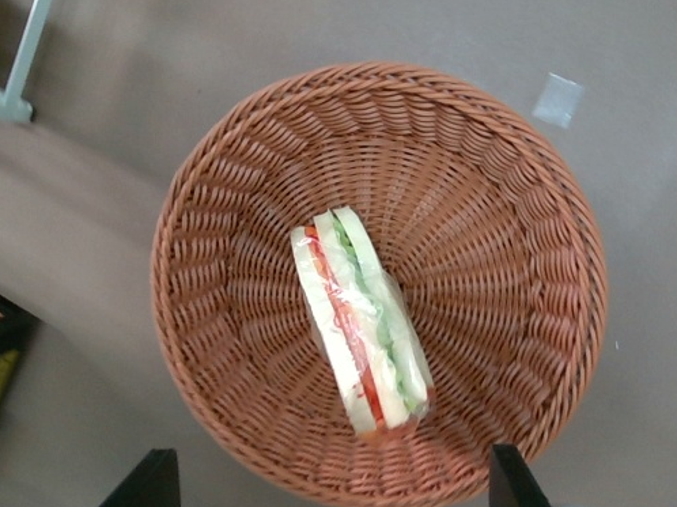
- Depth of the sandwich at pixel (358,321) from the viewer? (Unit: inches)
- 11.9 in
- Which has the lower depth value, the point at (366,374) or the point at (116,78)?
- the point at (366,374)
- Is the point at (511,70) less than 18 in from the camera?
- yes
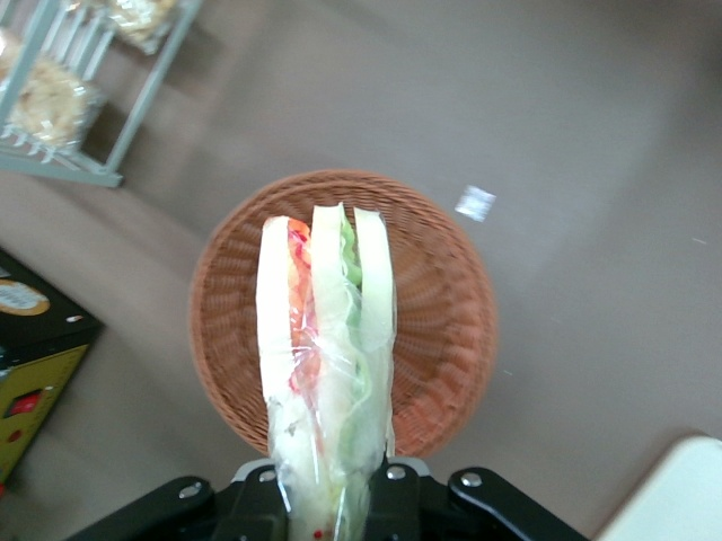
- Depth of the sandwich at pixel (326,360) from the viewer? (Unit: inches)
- 5.0 in
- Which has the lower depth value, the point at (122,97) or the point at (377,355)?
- the point at (377,355)
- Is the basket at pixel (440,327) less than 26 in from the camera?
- yes
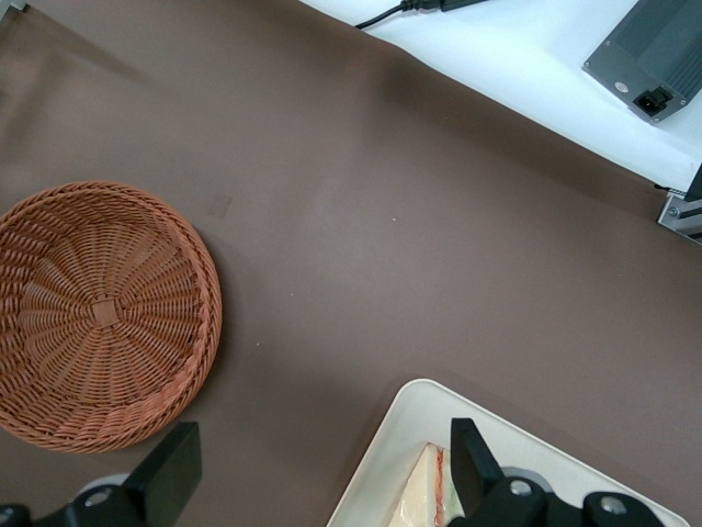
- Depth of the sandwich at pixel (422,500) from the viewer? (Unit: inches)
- 19.4 in
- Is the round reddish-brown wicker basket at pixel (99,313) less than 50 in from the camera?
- yes
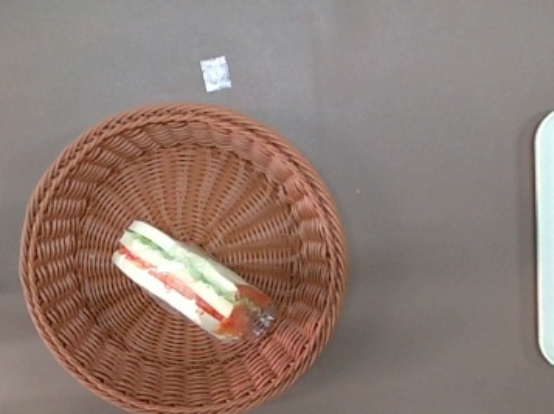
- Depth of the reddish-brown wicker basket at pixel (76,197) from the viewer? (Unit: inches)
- 22.0 in
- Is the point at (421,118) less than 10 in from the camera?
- no
